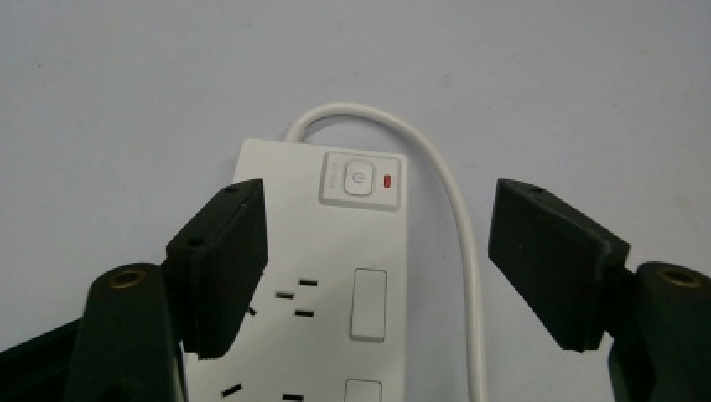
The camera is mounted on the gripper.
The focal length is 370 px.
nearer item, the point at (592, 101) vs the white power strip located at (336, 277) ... white power strip located at (336, 277)
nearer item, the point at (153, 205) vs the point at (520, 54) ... point at (153, 205)
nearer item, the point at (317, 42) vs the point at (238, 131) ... point at (238, 131)
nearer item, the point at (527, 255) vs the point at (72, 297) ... point at (527, 255)
